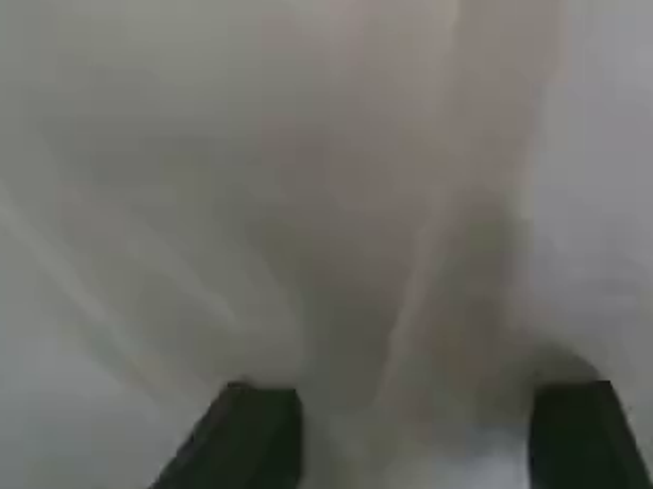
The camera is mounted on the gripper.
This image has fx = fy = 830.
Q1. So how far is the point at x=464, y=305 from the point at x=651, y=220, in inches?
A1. 1.6 inches

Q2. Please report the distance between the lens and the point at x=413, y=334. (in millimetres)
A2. 168 millimetres

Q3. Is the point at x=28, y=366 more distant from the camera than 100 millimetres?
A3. Yes

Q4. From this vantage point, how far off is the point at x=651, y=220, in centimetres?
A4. 15.2 centimetres

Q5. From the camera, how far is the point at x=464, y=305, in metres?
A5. 0.163 metres

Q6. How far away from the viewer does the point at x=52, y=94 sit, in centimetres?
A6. 16.9 centimetres

